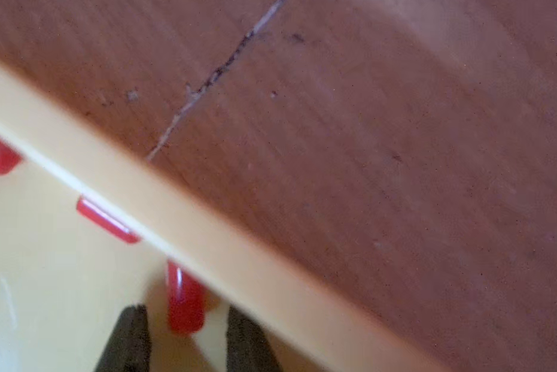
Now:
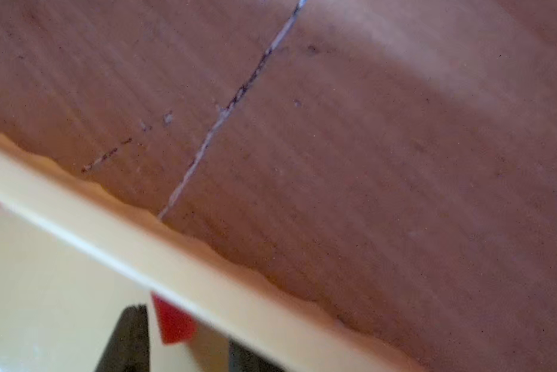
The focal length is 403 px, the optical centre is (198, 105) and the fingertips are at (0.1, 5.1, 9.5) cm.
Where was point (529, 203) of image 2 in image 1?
[496, 225]
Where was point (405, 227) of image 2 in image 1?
[371, 237]
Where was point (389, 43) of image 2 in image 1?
[377, 41]
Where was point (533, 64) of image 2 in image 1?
[519, 83]
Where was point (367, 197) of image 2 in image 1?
[336, 202]
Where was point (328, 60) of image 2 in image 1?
[312, 52]
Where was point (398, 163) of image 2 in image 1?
[372, 169]
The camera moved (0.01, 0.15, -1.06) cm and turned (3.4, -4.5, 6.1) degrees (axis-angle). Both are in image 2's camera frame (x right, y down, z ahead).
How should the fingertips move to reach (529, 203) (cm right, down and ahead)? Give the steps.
Same point in image 1: (496, 225)
Lens distortion: small
With the camera's turn undone = (496, 225) rotated by (-3.4, 4.5, -6.1) degrees = (568, 223)
Shift in x = 568 − 529 = 39 px
Pixels from centre = 568 − 198 = 370 px
Depth = (focal length × move right − pixels from centre × move ahead) / shift = (403 × 0.01 − 370 × (-1.06)) / 39 = (4.03 − (-392.2)) / 39 = 396.23 / 39 = 10.2 cm
Right of the camera ≈ 8.4 cm
Down from the camera ≈ 2.3 cm
Offset = (right, down, depth) − fingertips = (8.4, 2.3, 10.2) − (0.1, 5.1, 9.5) = (8.3, -2.8, 0.7) cm
If I closed now, would that point be between the fingertips? no
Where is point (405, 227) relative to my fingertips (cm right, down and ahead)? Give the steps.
Same point in image 1: (371, 237)
Lens distortion: small
With the camera's turn undone = (371, 237) rotated by (-3.4, 4.5, -6.1) degrees = (429, 248)
Shift in x = 429 − 405 = 24 px
Pixels from centre = 429 − 198 = 231 px
Depth = (focal length × move right − pixels from centre × move ahead) / shift = (403 × 0.01 − 231 × (-1.06)) / 24 = (4.03 − (-244.86)) / 24 = 248.89 / 24 = 10.4 cm
Right of the camera ≈ 5.4 cm
Down from the camera ≈ 3.0 cm
Offset = (right, down, depth) − fingertips = (5.4, 3.0, 10.4) − (0.1, 5.1, 9.5) = (5.3, -2.1, 0.9) cm
If I closed now, would that point be between the fingertips? no
